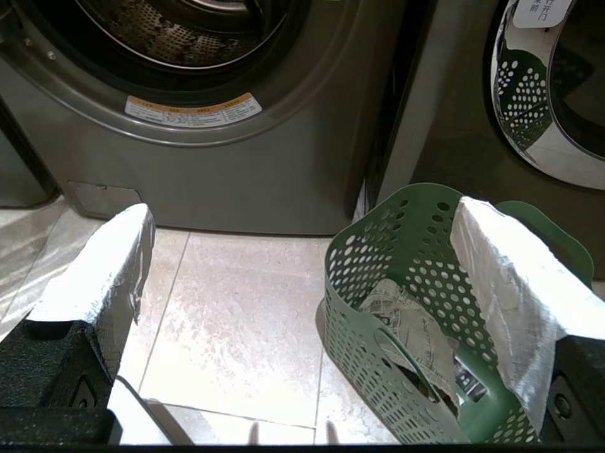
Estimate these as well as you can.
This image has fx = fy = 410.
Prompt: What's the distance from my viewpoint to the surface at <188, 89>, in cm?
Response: 70.4 centimetres

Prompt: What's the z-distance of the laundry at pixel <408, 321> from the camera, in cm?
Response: 81.7 centimetres

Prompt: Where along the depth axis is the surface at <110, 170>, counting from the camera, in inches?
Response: 32.0 inches

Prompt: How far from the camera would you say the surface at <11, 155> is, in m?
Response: 0.849 metres

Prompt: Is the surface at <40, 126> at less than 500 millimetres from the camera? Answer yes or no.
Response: no

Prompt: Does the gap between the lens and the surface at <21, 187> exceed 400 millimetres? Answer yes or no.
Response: yes

